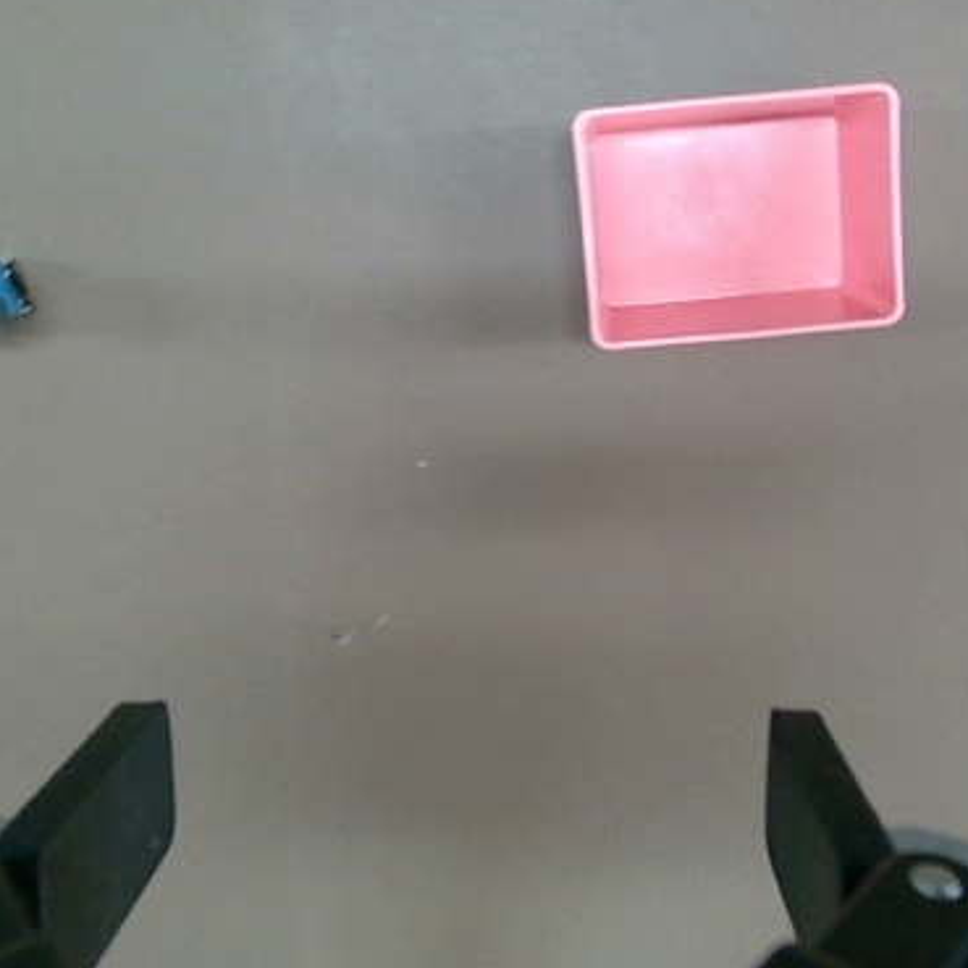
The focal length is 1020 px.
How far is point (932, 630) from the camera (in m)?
0.569
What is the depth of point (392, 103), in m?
0.517
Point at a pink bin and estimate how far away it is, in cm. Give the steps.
Pixel: (741, 216)
Edge pixels: (584, 230), (898, 203)
Size in pixels = sqrt((898 - 584)^2 + (230 - 203)^2) = 315 px
Physical size ≈ 15.3 cm
Depth = focal length * physical size / size in pixels = 1020 * 15.3 / 315 = 49.5 cm
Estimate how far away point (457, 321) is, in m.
0.538
